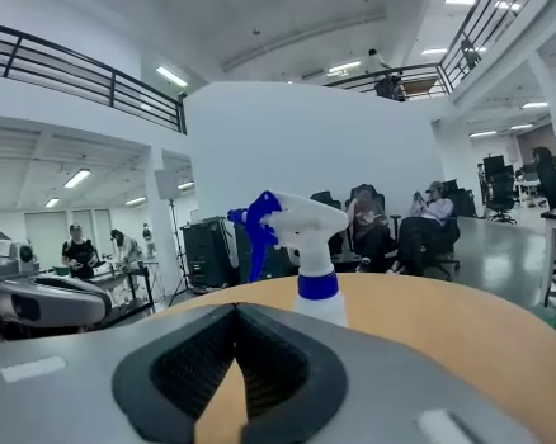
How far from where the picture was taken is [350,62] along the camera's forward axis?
4311 millimetres

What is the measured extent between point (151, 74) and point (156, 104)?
119.2 centimetres

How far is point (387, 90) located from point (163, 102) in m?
4.250

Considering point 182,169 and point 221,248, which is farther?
point 182,169

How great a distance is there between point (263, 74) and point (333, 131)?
3844mm

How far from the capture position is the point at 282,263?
2.157 meters

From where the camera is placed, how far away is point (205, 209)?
2.849 meters

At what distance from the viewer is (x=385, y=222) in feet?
6.576

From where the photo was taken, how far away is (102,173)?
104.78 inches

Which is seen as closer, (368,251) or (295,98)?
(368,251)

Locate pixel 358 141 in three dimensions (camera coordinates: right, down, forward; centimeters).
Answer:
(104.8, -100.3, 229.6)

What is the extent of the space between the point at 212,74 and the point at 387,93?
4055 mm

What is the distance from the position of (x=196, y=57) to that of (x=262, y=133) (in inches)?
120.16

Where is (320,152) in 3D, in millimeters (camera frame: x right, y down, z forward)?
(566, -884, 2406)

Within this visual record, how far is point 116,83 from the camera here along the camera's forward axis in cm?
163.5

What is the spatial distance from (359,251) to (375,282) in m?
1.694

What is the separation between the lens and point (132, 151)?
232.6cm

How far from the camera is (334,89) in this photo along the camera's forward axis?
226.5cm

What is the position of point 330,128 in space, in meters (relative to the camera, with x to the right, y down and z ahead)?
(0.713, -1.194, 2.343)

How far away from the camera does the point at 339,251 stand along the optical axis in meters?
2.229

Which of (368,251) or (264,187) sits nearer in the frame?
(368,251)
